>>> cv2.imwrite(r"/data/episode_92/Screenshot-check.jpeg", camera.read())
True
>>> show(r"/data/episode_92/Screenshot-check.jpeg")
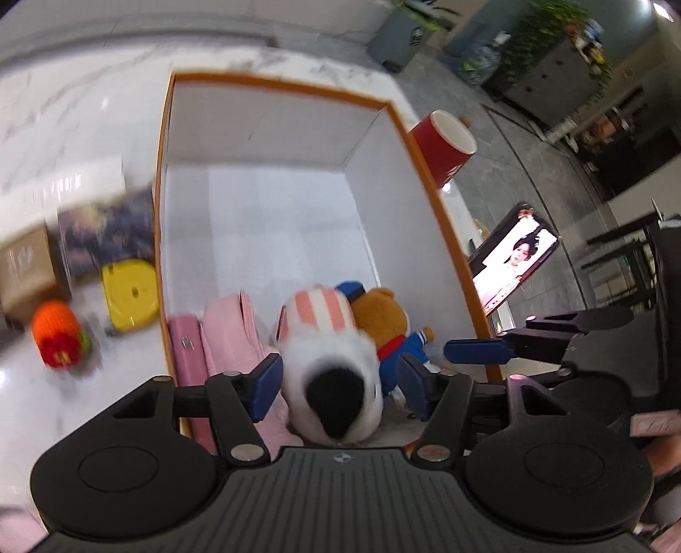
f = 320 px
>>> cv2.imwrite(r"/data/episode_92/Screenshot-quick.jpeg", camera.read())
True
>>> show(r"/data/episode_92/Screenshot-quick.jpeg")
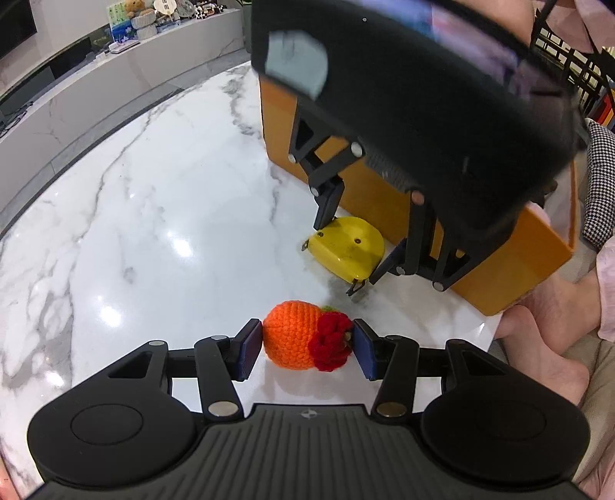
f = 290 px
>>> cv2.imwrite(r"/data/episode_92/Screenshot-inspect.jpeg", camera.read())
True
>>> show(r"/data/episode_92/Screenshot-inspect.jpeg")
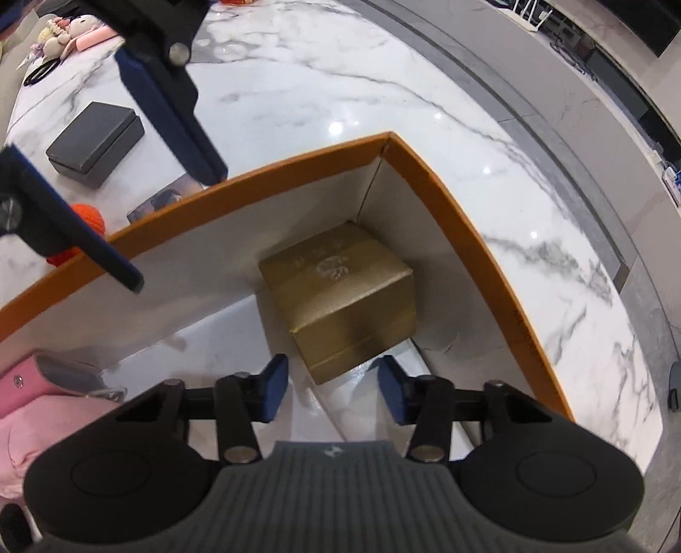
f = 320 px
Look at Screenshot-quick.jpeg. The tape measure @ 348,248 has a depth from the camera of 9 inches.
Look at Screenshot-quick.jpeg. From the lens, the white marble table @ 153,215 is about 11 inches away.
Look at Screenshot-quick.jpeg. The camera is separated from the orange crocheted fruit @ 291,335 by 5 inches.
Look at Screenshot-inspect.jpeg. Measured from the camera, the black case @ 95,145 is 9 inches away.
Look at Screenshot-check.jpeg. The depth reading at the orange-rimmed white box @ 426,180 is 10 inches.
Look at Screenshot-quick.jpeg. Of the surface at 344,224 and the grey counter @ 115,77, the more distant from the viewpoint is the grey counter @ 115,77.
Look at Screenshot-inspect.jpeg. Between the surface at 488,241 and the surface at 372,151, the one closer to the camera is the surface at 372,151.
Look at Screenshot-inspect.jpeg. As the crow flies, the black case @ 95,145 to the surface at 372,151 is 11 inches.
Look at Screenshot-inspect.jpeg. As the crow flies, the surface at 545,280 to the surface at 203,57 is 20 inches.
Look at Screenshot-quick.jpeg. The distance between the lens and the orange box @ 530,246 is 6 inches.
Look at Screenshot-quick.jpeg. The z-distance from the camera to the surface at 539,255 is 6 inches.
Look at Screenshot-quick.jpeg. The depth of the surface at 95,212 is 11 inches.
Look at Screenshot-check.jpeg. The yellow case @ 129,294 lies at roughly 8 inches from the camera.
